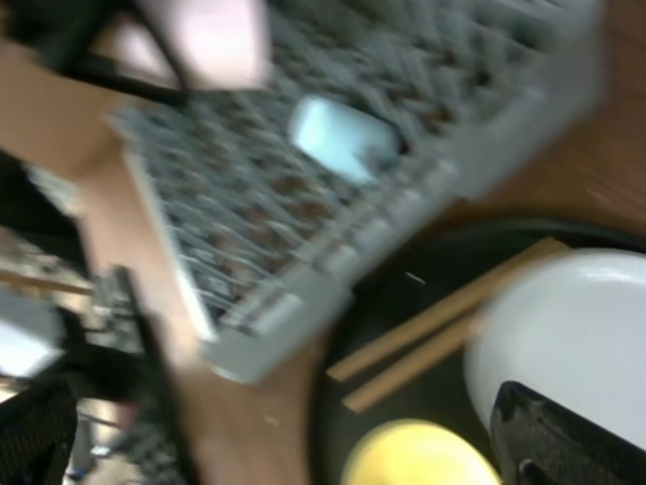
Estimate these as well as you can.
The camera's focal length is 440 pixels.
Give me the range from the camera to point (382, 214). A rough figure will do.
Estimated at 42 cm.
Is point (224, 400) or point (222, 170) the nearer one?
Point (224, 400) is closer to the camera.
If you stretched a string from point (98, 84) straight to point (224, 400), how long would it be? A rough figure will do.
About 38 cm.
